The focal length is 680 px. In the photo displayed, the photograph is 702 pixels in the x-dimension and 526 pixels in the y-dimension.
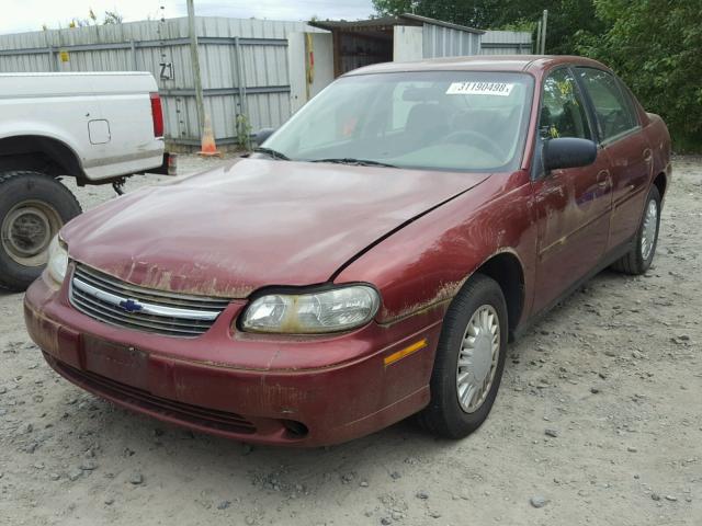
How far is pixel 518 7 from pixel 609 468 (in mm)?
29110

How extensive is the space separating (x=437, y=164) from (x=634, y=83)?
1027cm

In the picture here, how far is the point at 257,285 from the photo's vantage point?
2.36 m

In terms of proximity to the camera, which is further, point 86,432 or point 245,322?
point 86,432

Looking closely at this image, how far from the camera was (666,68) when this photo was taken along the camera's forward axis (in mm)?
11500

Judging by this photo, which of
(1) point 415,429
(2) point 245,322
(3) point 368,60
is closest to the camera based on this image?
(2) point 245,322

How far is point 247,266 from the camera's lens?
241cm

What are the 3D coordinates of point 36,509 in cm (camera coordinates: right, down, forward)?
(-119, 93, 255)

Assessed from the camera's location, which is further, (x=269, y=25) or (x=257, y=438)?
(x=269, y=25)

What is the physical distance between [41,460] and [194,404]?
957 millimetres

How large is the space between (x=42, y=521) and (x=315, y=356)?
1.22 metres

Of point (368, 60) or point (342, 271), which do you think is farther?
point (368, 60)

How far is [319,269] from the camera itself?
238 cm

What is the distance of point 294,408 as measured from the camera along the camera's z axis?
2291 millimetres

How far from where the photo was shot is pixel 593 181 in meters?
3.87

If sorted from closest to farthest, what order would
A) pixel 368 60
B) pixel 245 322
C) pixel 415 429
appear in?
pixel 245 322
pixel 415 429
pixel 368 60

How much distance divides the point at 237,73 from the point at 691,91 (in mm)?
8068

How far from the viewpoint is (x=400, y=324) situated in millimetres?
2426

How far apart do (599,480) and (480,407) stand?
1.91 ft

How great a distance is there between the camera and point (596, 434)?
304 cm

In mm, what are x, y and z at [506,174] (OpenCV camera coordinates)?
(731, -416, 3180)

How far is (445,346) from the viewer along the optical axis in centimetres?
267

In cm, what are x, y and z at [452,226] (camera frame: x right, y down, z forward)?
(41, -15, 275)
